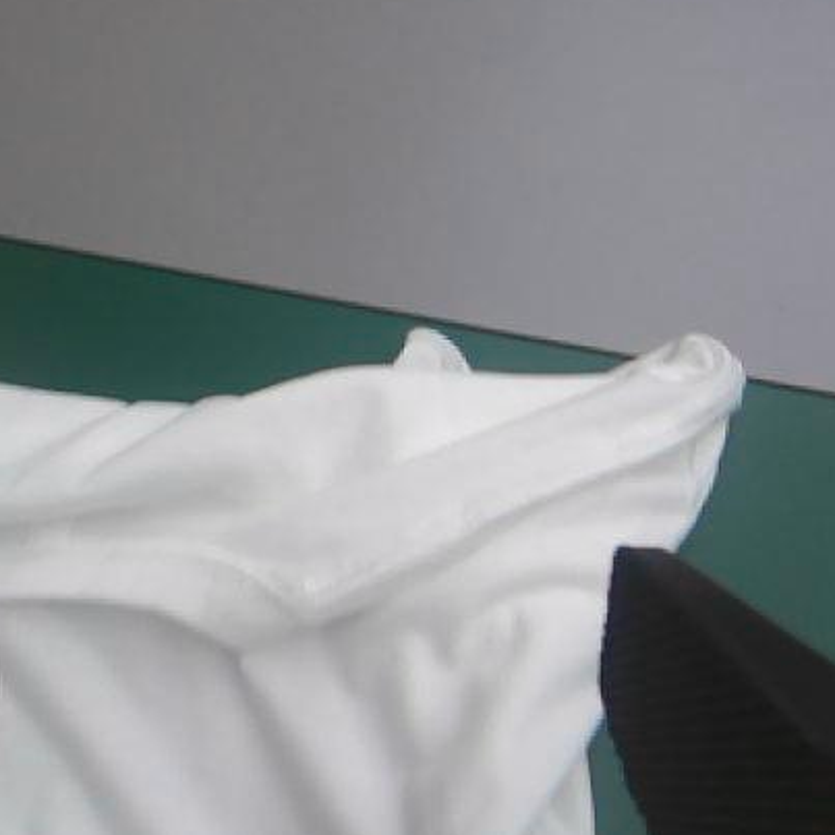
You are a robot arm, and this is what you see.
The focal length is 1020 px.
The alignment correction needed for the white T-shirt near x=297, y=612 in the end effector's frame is 0.004m to the right and 0.115m down.
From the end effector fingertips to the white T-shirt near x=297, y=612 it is 0.201m.
